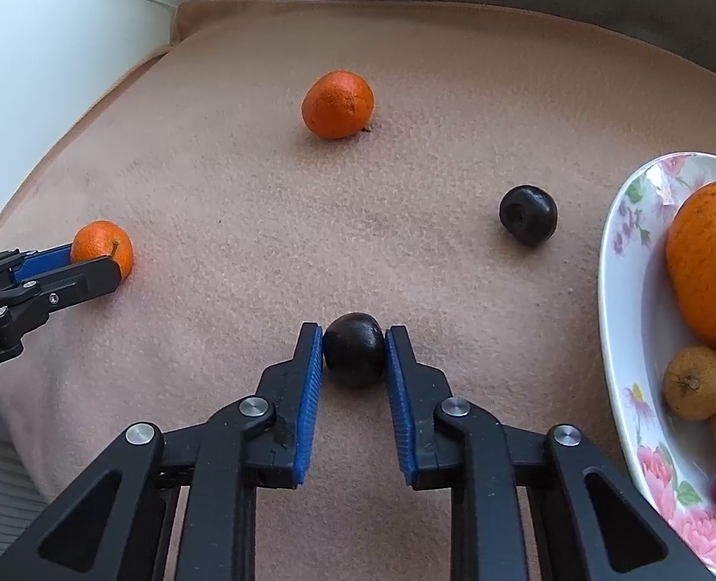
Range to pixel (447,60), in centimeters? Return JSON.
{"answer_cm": 21.4}
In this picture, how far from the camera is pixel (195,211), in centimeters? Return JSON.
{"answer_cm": 18.8}
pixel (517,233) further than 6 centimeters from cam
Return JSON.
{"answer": true}
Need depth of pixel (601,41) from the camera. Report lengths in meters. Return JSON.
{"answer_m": 0.188}
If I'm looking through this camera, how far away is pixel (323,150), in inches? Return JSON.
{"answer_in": 7.6}
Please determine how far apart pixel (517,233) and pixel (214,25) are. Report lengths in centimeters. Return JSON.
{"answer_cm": 41.4}
